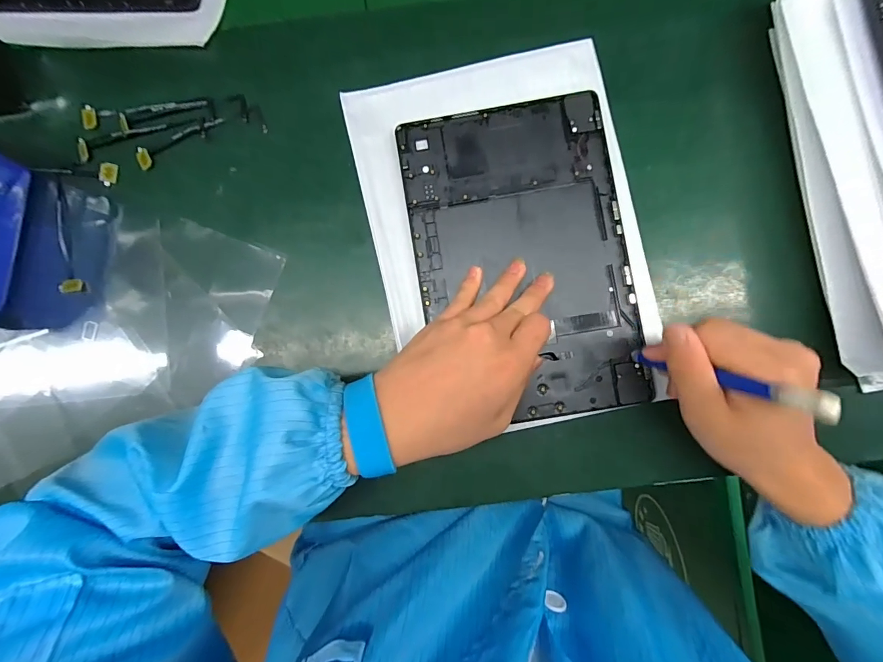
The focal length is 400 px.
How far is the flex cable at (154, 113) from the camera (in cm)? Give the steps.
Edge pixels: (80, 118), (213, 111)
Physical size ≈ 10.4 cm
Size in pixels = √((213 - 80)² + (118 - 111)²) = 133 px
Depth = focal length · physical size / size in pixels = 400 · 10.4 / 133 = 31.3 cm
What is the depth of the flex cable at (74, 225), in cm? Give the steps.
Edge pixels: (60, 175), (61, 294)
Physical size ≈ 9.3 cm
Size in pixels = √((61 - 60)² + (294 - 175)²) = 119 px
Depth = focal length · physical size / size in pixels = 400 · 9.3 / 119 = 31.3 cm
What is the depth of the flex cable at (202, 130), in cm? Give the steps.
Edge pixels: (134, 152), (261, 111)
Physical size ≈ 10.3 cm
Size in pixels = √((261 - 134)² + (152 - 111)²) = 133 px
Depth = focal length · physical size / size in pixels = 400 · 10.3 / 133 = 31.0 cm
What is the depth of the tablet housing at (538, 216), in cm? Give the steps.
Edge pixels: (492, 110), (548, 418)
Physical size ≈ 23.5 cm
Size in pixels = √((548 - 492)² + (418 - 110)²) = 313 px
Depth = focal length · physical size / size in pixels = 400 · 23.5 / 313 = 30.0 cm
